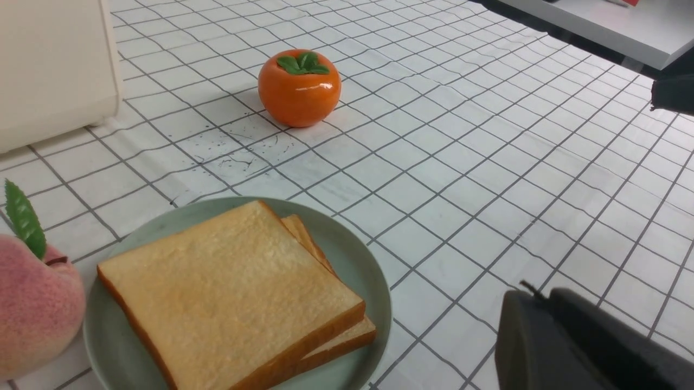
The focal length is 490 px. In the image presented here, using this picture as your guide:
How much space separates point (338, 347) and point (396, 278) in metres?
0.106

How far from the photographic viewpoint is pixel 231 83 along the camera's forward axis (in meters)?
0.587

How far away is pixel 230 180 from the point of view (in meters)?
0.442

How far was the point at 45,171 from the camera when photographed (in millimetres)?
407

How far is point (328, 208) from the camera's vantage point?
43.8 centimetres

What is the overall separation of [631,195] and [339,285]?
1.312ft

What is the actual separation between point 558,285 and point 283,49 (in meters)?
0.482

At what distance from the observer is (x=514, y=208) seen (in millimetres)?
493

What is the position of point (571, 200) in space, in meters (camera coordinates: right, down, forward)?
(0.231, -0.001, 0.516)

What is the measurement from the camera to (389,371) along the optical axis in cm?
31.9

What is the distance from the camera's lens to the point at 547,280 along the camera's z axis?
41.7 centimetres

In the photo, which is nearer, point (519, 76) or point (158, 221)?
point (158, 221)

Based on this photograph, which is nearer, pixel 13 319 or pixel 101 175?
pixel 13 319

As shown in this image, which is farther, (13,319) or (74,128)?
(74,128)

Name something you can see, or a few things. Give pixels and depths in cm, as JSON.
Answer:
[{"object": "plate", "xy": [358, 260], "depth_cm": 36.7}]

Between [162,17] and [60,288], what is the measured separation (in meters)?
0.559

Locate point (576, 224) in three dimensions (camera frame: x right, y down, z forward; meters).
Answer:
(0.222, 0.023, 0.485)

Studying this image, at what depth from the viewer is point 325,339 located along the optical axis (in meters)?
0.286
